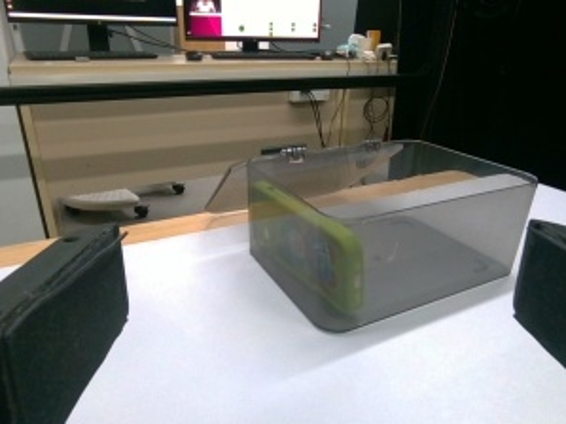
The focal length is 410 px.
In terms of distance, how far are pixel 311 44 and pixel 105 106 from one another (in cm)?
103.7

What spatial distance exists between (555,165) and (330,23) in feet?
5.192

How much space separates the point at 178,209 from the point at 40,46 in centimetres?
97.7

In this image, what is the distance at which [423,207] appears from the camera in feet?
1.002

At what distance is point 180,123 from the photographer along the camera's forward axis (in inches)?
57.61

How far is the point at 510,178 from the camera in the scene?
1.291ft

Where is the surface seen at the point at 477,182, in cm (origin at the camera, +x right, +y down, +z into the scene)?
(20.2, -3.0, 42.7)

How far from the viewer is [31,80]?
1.168 metres

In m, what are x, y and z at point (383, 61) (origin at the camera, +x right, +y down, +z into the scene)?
(0.428, -0.644, 1.758)

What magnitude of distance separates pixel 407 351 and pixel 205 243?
243 millimetres

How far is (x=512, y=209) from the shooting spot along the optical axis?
360mm

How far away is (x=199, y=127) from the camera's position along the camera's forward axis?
1502mm

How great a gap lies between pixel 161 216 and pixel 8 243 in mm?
756

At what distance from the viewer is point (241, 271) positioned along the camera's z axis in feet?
1.314

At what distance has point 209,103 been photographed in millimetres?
1477

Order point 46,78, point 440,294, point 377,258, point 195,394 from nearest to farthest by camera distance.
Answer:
point 195,394 < point 377,258 < point 440,294 < point 46,78

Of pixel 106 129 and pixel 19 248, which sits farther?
pixel 106 129

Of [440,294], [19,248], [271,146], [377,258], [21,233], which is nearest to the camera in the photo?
[377,258]

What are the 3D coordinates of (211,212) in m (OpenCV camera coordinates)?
(-0.094, 0.001, 0.535)

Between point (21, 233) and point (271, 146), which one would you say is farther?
point (271, 146)

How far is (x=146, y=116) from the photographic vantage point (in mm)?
1398

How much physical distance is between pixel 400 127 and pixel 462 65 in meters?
0.298

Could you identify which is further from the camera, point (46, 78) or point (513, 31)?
point (513, 31)
